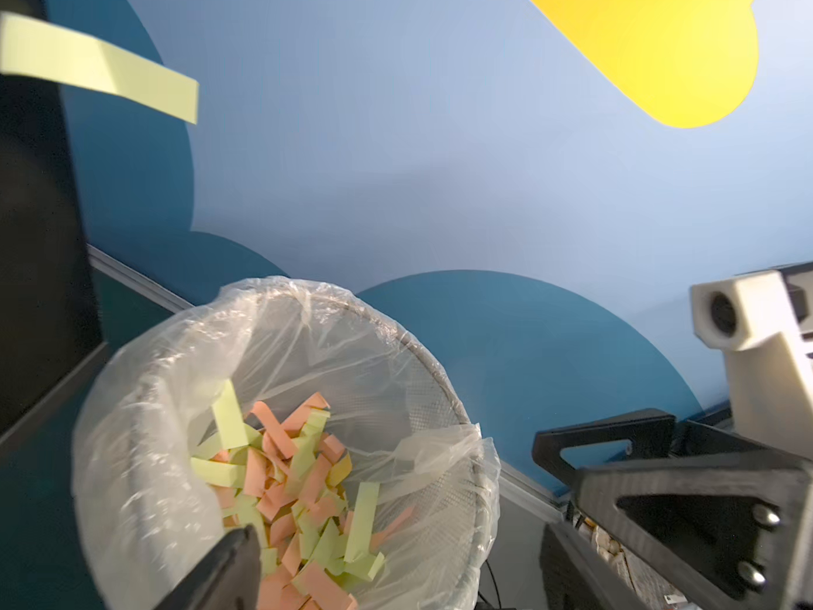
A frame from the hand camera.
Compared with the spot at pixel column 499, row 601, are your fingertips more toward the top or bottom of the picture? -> top
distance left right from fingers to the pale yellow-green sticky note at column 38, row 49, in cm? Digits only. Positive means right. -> -14.0
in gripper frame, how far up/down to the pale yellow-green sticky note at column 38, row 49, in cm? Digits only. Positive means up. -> 10.0
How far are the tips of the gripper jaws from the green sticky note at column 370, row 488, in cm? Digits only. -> 30.7
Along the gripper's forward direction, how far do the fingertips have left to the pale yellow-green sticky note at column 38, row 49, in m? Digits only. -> 0.112
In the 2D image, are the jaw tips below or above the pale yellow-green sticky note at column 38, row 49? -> below
